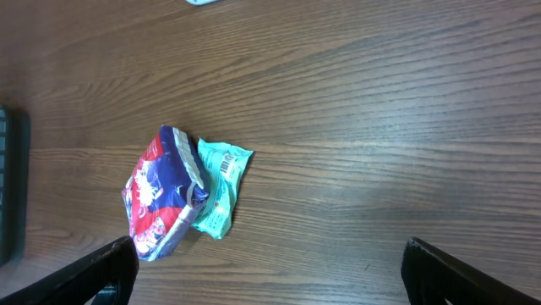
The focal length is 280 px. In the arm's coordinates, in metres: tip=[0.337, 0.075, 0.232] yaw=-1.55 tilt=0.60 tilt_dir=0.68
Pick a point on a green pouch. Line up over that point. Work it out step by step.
Green pouch: pixel (224, 158)
Where the gripper would land: (349, 188)
Error right in the image ≈ -0.159 m
Error up in the image ≈ 0.034 m
Image right, in the arm's axes = (cos(yaw), sin(yaw)) = (cos(-1.55), sin(-1.55)) = (0.021, -1.000)
Image up, in the arm's axes = (-sin(yaw), cos(yaw)) = (1.000, 0.021)
Move = error right × image right + error up × image up = -0.159 × (0.021, -1.000) + 0.034 × (1.000, 0.021) = (0.031, 0.160) m
New position = tip + move = (0.337, 0.075) + (0.031, 0.160) = (0.368, 0.235) m
Distance to move = √(0.031² + 0.160²) = 0.163 m
Lined up before moving (within 0.02 m)? 0.163 ≥ 0.02, so no
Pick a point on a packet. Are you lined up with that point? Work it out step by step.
Packet: pixel (166, 191)
Where the gripper would land: (349, 188)
Error right in the image ≈ -0.192 m
Error up in the image ≈ -0.005 m
Image right, in the arm's axes = (cos(yaw), sin(yaw)) = (cos(-1.55), sin(-1.55)) = (0.021, -1.000)
Image up, in the arm's axes = (-sin(yaw), cos(yaw)) = (1.000, 0.021)
Move = error right × image right + error up × image up = -0.192 × (0.021, -1.000) + (-0.005) × (1.000, 0.021) = (-0.009, 0.192) m
New position = tip + move = (0.337, 0.075) + (-0.009, 0.192) = (0.328, 0.267) m
Distance to move = √((-0.009)² + 0.192²) = 0.192 m
Lined up (within 0.02 m)? 0.192 ≥ 0.02, so no
